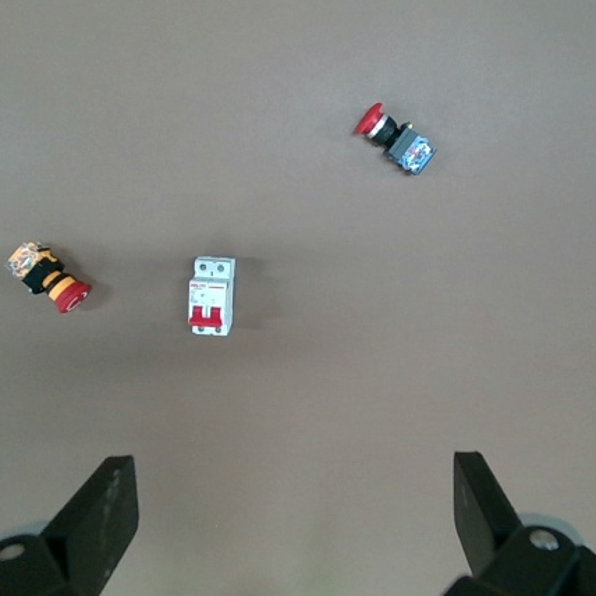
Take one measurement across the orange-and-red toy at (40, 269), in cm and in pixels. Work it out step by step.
True size ≈ 8.0 cm
Opposite edges: (18, 249), (77, 304)
Size in the image = √((77 - 18)² + (304 - 249)²) = 81 px
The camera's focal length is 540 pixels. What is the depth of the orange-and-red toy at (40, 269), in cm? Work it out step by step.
Depth = focal length · true size / size in the image = 540 · 8.0 / 81 = 53.3 cm
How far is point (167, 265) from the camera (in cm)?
57.6
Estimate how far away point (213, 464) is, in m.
0.618
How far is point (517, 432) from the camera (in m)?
0.628
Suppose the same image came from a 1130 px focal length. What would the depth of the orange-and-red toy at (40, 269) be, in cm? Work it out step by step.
Depth = focal length · true size / size in the image = 1130 · 8.0 / 81 = 111.6 cm
